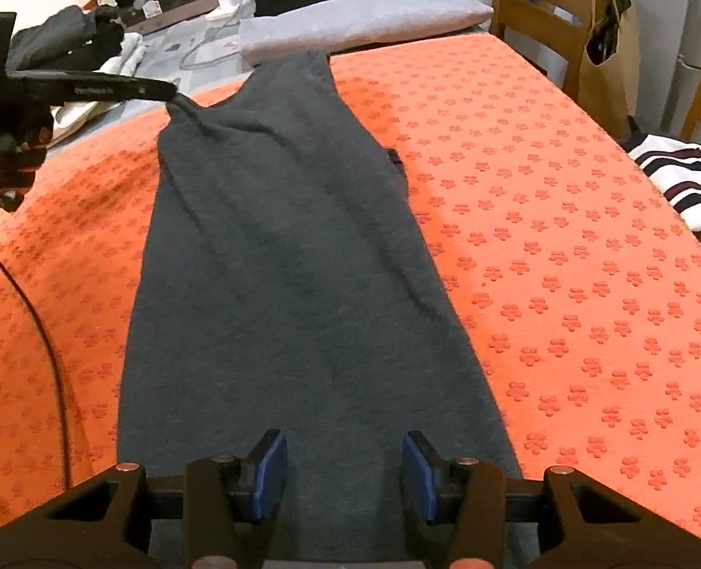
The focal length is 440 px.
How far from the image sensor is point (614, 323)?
21.7cm

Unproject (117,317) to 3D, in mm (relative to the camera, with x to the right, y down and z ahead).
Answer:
(-163, 19, 275)

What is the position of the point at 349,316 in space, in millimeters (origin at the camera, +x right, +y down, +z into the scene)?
(-1, 16, 226)

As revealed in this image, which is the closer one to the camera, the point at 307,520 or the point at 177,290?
the point at 307,520

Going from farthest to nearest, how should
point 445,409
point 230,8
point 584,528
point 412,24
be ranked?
point 230,8
point 412,24
point 445,409
point 584,528

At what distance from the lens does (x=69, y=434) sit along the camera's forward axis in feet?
0.729

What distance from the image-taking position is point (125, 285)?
29.3cm

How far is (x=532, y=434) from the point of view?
0.615 feet

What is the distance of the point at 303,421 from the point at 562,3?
1.108m

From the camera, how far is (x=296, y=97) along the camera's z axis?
333 millimetres

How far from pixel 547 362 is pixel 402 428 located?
0.087 meters

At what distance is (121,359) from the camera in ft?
0.826

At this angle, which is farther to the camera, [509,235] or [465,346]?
[509,235]

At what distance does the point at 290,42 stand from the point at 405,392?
1.493 ft

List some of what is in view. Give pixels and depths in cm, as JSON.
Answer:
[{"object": "dark grey garment", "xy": [291, 270], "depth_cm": 24.6}, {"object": "orange patterned cloth", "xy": [591, 270], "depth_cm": 24.1}]

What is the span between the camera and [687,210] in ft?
1.456

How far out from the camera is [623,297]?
226 millimetres

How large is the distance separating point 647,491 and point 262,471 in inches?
7.32
